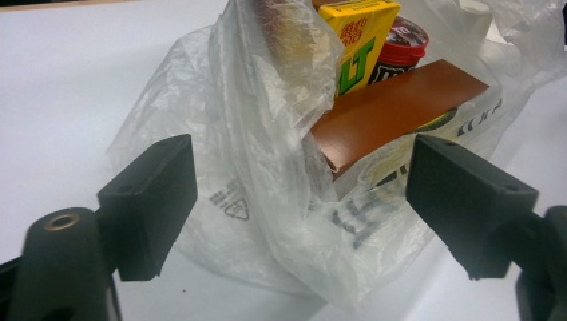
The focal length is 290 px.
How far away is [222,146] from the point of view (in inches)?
8.17

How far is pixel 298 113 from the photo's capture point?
14.0 centimetres

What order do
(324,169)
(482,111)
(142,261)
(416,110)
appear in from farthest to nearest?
(482,111), (416,110), (324,169), (142,261)

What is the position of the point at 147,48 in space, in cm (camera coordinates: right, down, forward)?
(-14.5, -12.0, 30.9)

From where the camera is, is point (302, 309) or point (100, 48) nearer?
point (302, 309)

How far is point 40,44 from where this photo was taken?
280mm

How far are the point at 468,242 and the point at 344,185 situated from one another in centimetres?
8.6

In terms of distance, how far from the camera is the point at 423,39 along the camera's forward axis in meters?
0.238

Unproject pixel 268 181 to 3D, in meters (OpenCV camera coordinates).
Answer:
(-0.007, 0.010, 0.140)

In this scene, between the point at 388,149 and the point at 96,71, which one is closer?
the point at 388,149

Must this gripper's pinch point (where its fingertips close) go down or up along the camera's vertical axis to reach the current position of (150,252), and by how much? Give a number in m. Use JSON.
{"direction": "down", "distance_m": 0.021}

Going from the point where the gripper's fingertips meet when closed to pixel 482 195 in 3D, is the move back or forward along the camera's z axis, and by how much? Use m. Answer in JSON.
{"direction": "back", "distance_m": 0.036}

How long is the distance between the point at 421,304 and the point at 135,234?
17.0cm

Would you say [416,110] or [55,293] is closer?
[55,293]

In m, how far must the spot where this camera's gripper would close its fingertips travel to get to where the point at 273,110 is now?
0.042

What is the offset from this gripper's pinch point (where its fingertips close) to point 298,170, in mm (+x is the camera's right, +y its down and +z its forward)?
(-2, 3, 31)

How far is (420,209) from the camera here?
10.0 cm

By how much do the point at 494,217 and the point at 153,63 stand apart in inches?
12.20

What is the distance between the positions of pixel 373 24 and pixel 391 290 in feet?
0.544

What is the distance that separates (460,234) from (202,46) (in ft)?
0.665

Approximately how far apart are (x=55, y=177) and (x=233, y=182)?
0.115m

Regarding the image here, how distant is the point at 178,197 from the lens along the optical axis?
91 millimetres

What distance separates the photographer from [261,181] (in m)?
0.140

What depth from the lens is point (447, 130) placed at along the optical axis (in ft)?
0.723

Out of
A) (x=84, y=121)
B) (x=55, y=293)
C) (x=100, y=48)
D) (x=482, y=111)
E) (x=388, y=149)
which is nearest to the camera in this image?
(x=55, y=293)

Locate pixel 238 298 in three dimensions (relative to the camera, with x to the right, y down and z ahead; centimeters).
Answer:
(-2.4, 7.5, 15.8)

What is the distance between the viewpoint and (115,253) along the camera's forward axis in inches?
2.86
